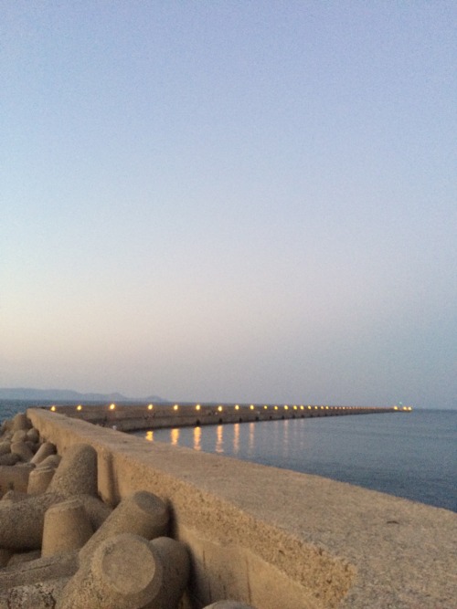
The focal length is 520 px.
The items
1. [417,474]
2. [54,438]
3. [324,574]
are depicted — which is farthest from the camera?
[417,474]

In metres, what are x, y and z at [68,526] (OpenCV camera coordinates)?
(-1.09, 1.51, 3.53)

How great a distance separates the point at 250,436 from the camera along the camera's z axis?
28.5 metres

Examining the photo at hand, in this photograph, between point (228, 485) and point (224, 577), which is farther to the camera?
point (228, 485)

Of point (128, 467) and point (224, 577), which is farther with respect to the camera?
point (128, 467)

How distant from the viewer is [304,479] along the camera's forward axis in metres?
3.57

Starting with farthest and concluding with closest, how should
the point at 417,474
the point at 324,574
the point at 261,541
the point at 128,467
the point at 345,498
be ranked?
the point at 417,474 → the point at 128,467 → the point at 345,498 → the point at 261,541 → the point at 324,574

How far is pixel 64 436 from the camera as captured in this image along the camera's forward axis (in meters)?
8.19

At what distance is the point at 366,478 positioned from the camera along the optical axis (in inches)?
594

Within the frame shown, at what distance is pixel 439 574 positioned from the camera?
175 centimetres

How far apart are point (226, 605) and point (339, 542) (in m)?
0.55

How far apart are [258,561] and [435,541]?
766mm

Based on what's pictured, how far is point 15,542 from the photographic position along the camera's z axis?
12.7 ft

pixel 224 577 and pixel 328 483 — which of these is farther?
pixel 328 483

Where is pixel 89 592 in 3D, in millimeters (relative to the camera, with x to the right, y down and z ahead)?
(-589, 1217, 2197)

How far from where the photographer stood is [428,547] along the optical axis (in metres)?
2.06

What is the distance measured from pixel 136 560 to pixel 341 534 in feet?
2.85

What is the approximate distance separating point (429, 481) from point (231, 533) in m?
14.6

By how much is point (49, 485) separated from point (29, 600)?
8.85 ft

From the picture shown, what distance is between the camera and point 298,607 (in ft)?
6.73

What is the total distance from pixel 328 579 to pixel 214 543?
0.99m

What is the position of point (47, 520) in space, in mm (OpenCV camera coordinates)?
(-1259, 1511, 3625)

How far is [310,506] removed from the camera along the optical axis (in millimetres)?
2695
